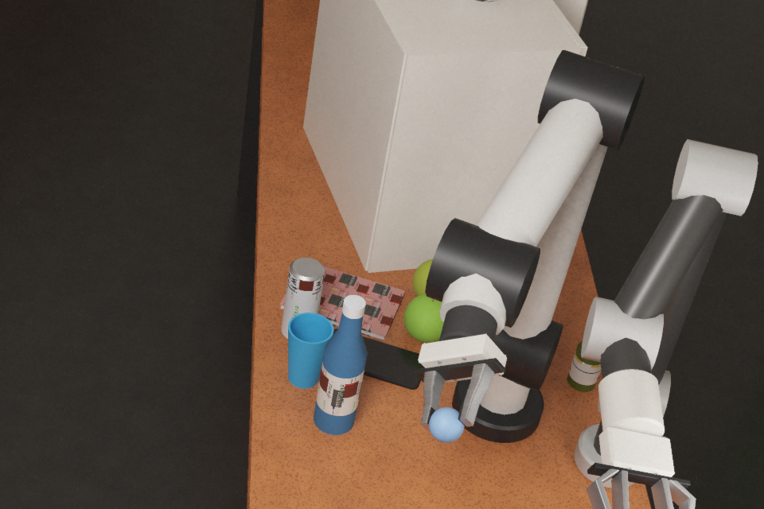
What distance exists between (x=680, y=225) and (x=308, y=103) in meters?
1.02

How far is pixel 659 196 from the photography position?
3762 millimetres

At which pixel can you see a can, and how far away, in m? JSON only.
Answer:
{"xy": [302, 289], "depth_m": 2.082}

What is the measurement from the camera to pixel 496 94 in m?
2.14

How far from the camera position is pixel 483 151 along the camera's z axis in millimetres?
2209

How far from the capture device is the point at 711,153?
168.4cm

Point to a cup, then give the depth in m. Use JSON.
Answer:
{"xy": [307, 347], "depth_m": 2.017}

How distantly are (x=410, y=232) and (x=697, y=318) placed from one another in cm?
133.6

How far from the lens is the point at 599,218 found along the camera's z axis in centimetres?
364.5

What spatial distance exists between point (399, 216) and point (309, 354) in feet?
1.08

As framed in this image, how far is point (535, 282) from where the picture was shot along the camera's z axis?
192.3cm

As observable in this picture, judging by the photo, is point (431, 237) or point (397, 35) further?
point (431, 237)

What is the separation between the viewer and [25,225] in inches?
129.61

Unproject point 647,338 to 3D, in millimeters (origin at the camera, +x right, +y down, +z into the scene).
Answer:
(320, 101, 1690)

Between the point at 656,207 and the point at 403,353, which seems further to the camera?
the point at 656,207

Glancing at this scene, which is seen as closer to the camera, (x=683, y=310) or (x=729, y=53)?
(x=683, y=310)

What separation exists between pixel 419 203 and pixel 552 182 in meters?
0.53

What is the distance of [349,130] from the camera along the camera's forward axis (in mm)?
2330

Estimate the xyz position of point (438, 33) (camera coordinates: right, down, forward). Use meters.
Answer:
(0.084, -0.332, 2.107)
